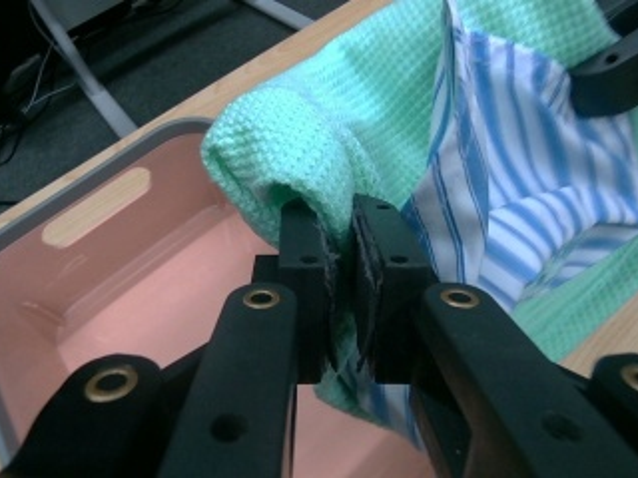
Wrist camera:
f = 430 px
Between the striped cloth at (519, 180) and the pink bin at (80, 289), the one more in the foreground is the striped cloth.
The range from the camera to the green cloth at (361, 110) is 140 mm.
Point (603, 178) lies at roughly 138 mm from the camera.
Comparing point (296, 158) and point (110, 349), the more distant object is point (110, 349).
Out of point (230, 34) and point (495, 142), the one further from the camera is point (230, 34).
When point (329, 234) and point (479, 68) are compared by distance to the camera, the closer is point (329, 234).
